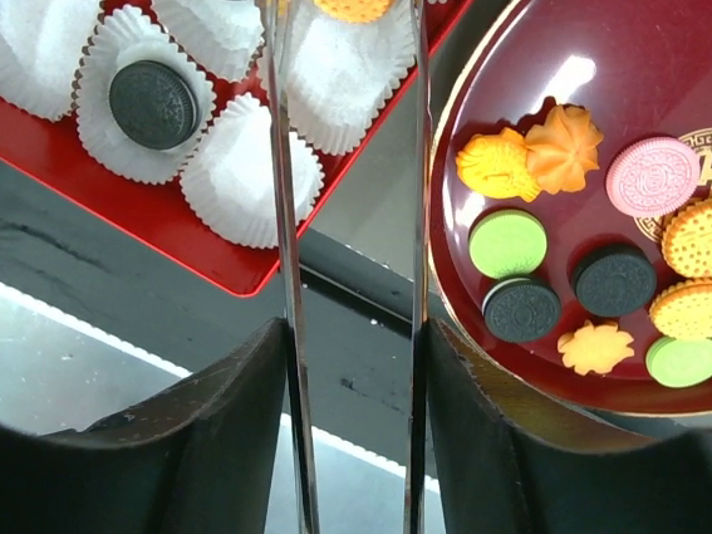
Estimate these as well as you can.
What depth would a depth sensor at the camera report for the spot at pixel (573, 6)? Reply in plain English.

The camera is 22.5 cm from the spot at pixel (573, 6).

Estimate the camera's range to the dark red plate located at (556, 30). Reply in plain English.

Its depth is about 23.0 cm.

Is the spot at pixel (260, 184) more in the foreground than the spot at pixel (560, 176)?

No

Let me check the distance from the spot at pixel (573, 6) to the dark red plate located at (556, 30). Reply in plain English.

roughly 1.2 cm

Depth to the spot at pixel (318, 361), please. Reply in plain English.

About 35.7 cm.

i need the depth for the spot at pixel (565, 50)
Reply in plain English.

Roughly 23.4 cm.

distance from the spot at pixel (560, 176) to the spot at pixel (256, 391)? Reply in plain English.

Looks like 20.3 cm.

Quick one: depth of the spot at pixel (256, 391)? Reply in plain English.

Somewhere near 10.3 cm.

